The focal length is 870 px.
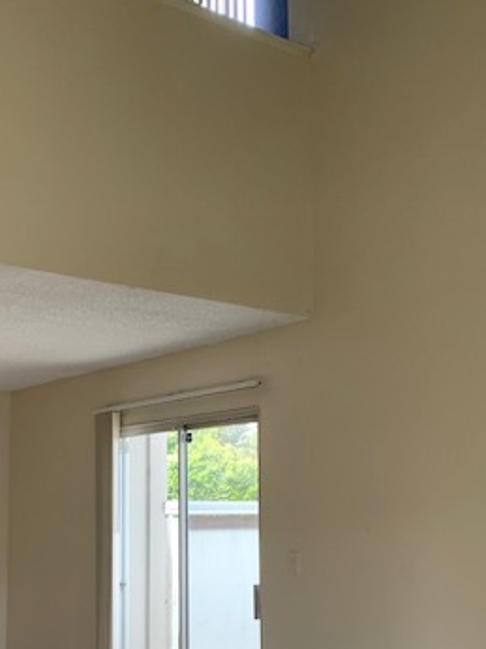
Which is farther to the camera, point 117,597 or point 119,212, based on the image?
point 117,597

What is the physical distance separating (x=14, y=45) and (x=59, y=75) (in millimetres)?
207

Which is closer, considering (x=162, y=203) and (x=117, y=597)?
(x=162, y=203)

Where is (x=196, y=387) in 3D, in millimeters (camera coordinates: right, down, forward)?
(-272, 367, 5008)

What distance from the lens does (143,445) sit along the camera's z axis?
5584 mm

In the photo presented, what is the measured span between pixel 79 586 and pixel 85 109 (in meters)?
3.43

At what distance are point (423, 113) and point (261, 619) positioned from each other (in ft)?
8.45

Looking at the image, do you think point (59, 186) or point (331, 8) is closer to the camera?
point (59, 186)

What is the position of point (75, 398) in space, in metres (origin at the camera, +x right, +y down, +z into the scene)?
(-1.19, 0.53, 6.11)

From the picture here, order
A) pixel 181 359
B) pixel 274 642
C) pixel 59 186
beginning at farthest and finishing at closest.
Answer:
1. pixel 181 359
2. pixel 274 642
3. pixel 59 186

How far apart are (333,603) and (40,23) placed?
9.29 feet

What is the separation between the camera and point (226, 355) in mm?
4847

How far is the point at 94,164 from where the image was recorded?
3719 mm

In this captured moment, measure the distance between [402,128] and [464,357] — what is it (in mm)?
1142

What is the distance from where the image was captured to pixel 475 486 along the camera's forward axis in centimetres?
348

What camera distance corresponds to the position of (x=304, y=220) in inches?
175

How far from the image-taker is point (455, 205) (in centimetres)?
380

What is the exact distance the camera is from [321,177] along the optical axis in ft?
14.7

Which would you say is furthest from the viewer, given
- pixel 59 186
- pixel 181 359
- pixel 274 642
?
pixel 181 359

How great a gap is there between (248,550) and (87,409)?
72.9 inches

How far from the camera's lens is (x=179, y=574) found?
500 cm

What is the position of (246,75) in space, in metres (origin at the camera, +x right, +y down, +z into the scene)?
(0.02, -1.17, 4.32)

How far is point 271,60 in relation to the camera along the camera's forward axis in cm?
445
